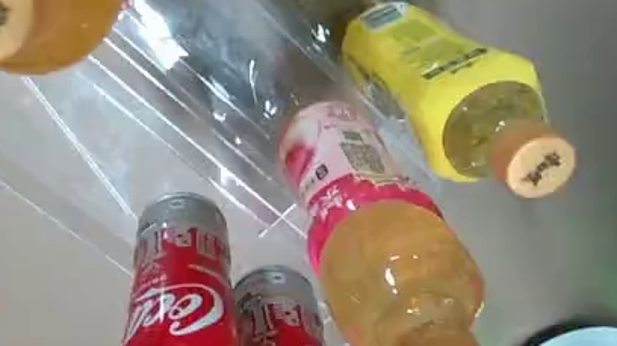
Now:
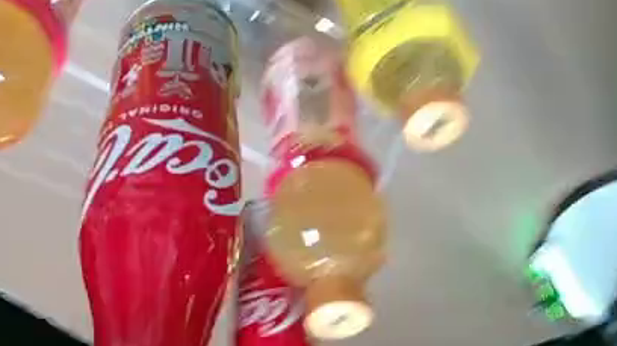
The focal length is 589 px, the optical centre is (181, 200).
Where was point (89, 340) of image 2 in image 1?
out of view
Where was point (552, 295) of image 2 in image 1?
out of view
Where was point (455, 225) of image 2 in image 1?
out of view
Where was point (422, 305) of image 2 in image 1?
out of view
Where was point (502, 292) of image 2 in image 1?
out of view
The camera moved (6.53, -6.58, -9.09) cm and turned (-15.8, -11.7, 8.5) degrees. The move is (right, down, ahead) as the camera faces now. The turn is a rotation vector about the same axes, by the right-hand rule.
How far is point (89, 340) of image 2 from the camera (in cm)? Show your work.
Match in image 1: out of view, so can't triangulate
Depth by eye ≈ 88.2 cm
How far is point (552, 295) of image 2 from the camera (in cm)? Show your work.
Match in image 1: out of view, so can't triangulate
Depth by eye ≈ 66.0 cm
